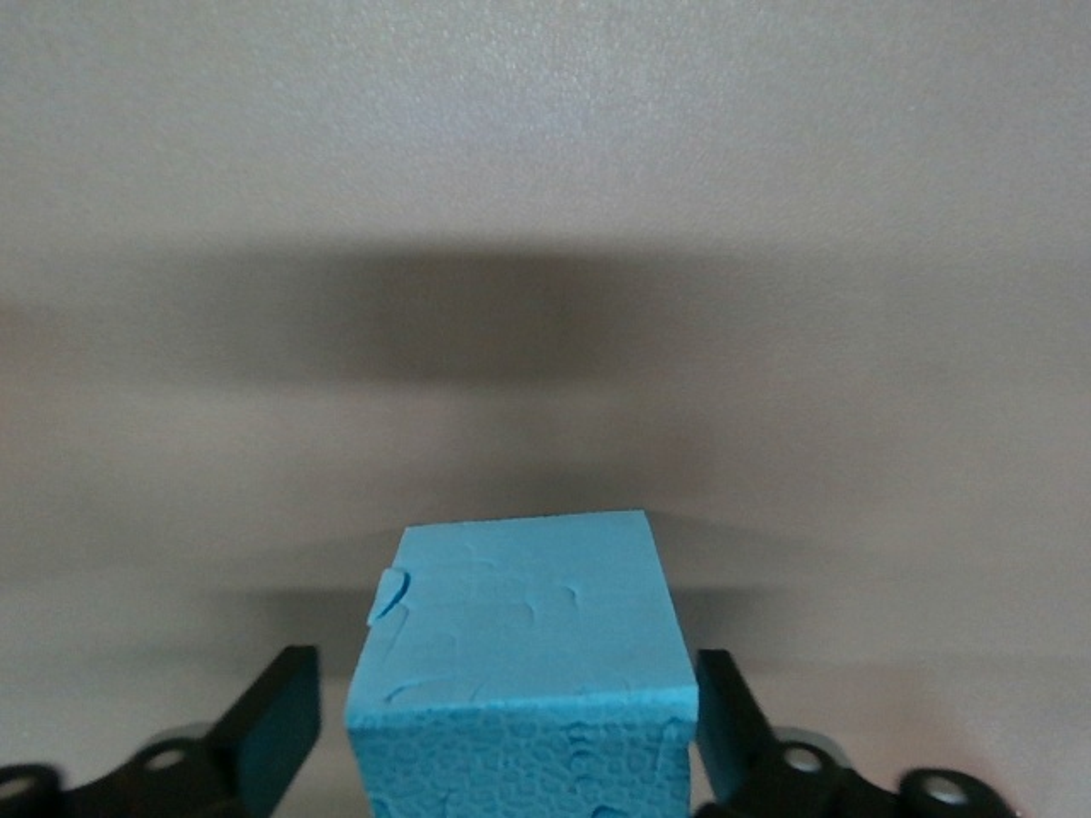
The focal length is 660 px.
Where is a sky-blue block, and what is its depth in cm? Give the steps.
Position in the image: (524, 685)
Edges: (358, 664), (689, 664)
Apparent size = 689 − 358 = 331 px
Real size ≈ 5.6 cm
Depth = focal length × real size / apparent size = 660 × 5.6 / 331 = 11.2 cm
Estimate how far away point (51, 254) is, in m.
0.136
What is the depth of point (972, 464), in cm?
16.2
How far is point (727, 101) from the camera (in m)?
0.131
